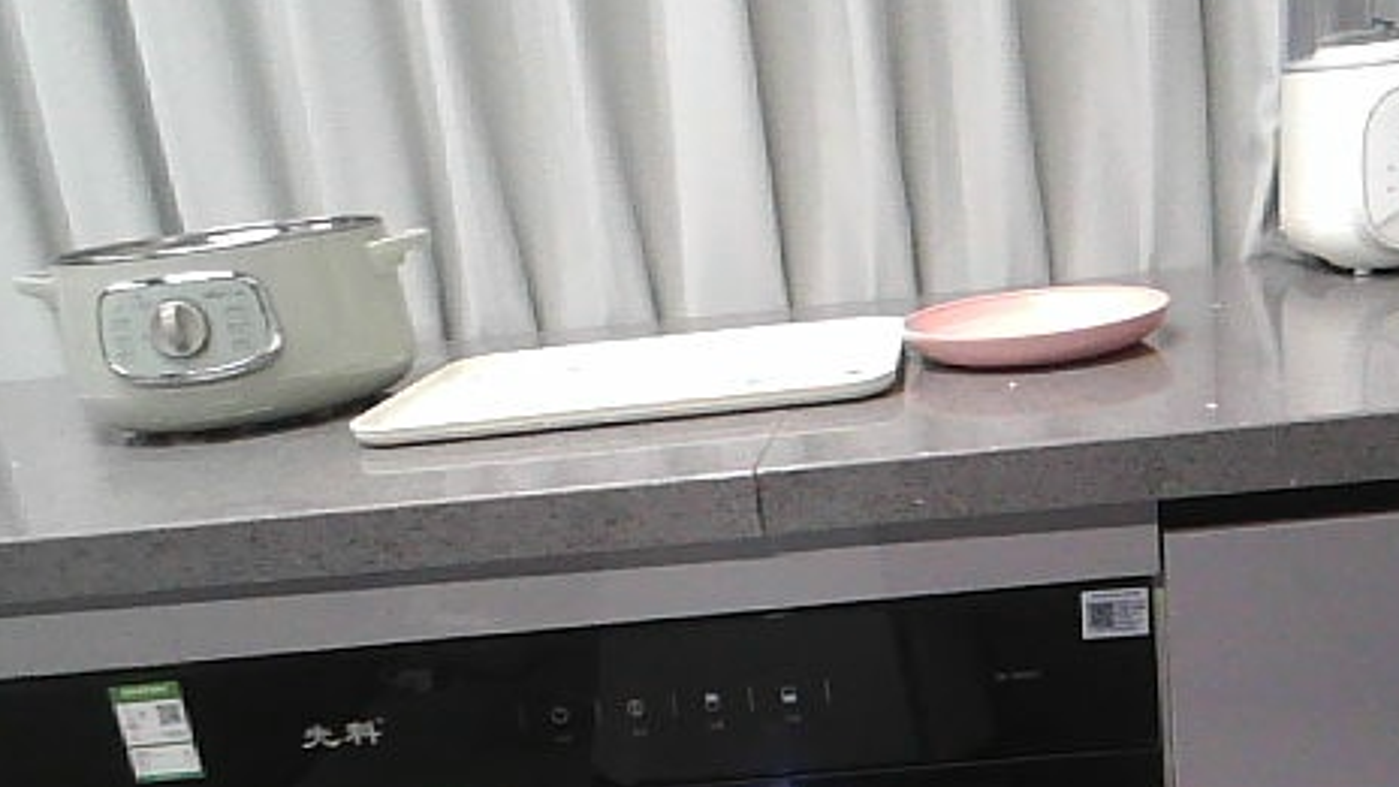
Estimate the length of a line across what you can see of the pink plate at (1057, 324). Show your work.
True span ≈ 18.2 cm
Edges: (906, 338), (1161, 315)
Span in the image = √((1161 − 906)² + (338 − 315)²) = 256 px
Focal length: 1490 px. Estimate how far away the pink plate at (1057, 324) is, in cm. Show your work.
Distance = focal length × true span / span in the image = 1490 × 18.2 / 256 = 105.9 cm
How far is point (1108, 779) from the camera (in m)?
0.923
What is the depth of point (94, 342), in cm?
110.5
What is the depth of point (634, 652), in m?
0.890
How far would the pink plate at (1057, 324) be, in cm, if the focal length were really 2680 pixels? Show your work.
Distance = focal length × true span / span in the image = 2680 × 18.2 / 256 = 190.5 cm
